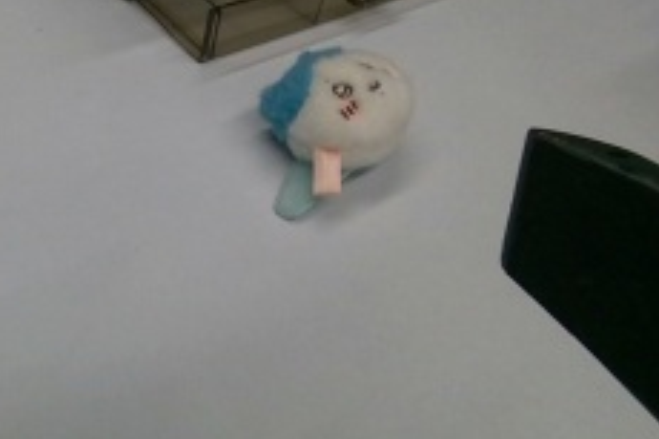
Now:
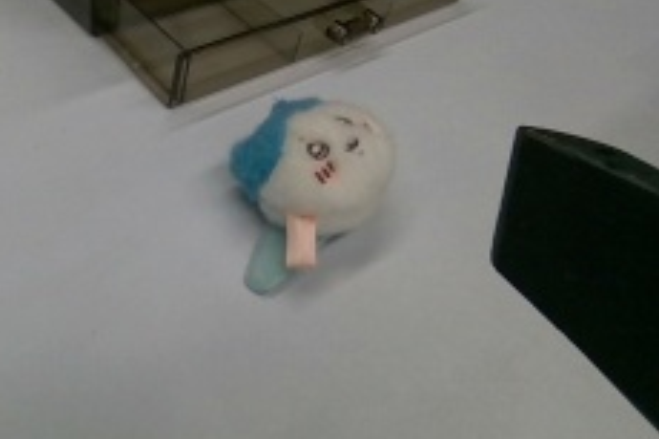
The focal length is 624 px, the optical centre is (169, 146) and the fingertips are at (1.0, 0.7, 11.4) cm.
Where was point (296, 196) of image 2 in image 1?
[322, 131]
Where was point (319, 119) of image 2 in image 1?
[343, 64]
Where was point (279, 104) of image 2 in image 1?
[304, 54]
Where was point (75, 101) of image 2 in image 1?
[112, 56]
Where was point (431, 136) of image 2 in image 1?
[447, 90]
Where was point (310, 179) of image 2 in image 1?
[336, 115]
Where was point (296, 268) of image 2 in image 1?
[323, 195]
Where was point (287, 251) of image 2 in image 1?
[314, 180]
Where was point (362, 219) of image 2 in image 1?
[383, 154]
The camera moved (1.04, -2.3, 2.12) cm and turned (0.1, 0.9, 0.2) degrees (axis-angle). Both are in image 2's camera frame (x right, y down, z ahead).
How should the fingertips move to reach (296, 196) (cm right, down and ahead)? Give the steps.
In image 1: (322, 131)
Lens distortion: small
With the camera's turn undone = (322, 131) rotated by (-0.1, -0.9, -0.2) degrees = (312, 132)
Disparity in y = 132 − 196 = -64 px
Pixels from centre = 132 − 146 = -14 px
Depth = (focal length × move down − pixels from centre × move ahead) / disparity = (624 × (-2.3) − (-14) × 2.12) / (-64) = (-1435.2 − (-29.68)) / (-64) = -1405.52 / (-64) = 22.0 cm
Right of the camera = (x − centre x) × depth / focal length = (296 − 169) × 22.0 / 624 = 4.5 cm
Down from the camera = (y − centre y) × depth / focal length = (196 − 146) × 22.0 / 624 = 1.8 cm
From the fingertips = (right, down, depth) − fingertips = (4.5, 1.8, 22.0) − (1.0, 0.7, 11.4) = (3.5, 1.1, 10.6) cm
Would the fingertips close on that exact spot? no
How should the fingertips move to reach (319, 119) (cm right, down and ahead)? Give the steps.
In image 1: (343, 64)
Lens distortion: small
With the camera's turn undone = (343, 64) rotated by (-0.1, -0.9, -0.2) degrees = (332, 65)
Disparity in y = 65 − 119 = -54 px
Pixels from centre = 65 − 146 = -81 px
Depth = (focal length × move down − pixels from centre × move ahead) / disparity = (624 × (-2.3) − (-81) × 2.12) / (-54) = (-1435.2 − (-171.72)) / (-54) = -1263.48 / (-54) = 23.4 cm
Right of the camera = (x − centre x) × depth / focal length = (319 − 169) × 23.4 / 624 = 5.6 cm
Down from the camera = (y − centre y) × depth / focal length = (119 − 146) × 23.4 / 624 = -1.0 cm
From the fingertips = (right, down, depth) − fingertips = (5.6, -1.0, 23.4) − (1.0, 0.7, 11.4) = (4.6, -1.7, 12.0) cm
Would the fingertips close on that exact spot? no
